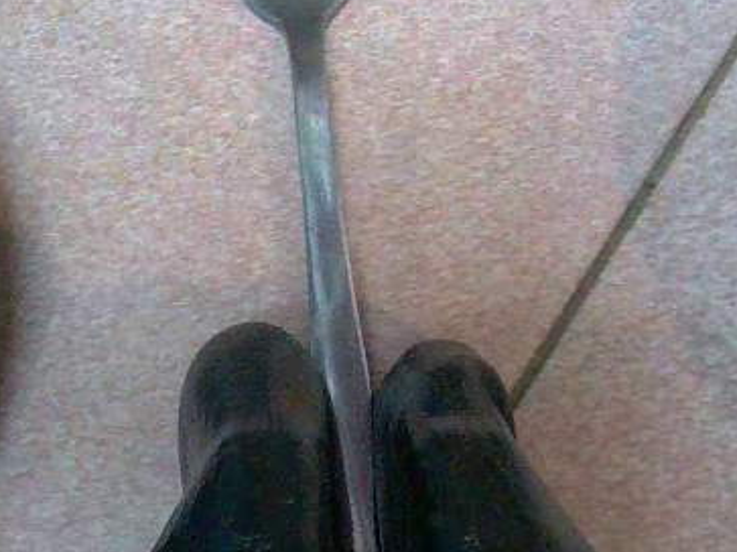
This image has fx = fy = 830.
The depth of the point at column 660, row 33 is 13 cm.
The depth of the steel fork near column 317, row 161 is 12 cm.
The depth of the point at column 723, row 421 is 10 cm.
The depth of the point at column 112, row 404 is 11 cm.
The depth of the point at column 242, row 421 is 9 cm.
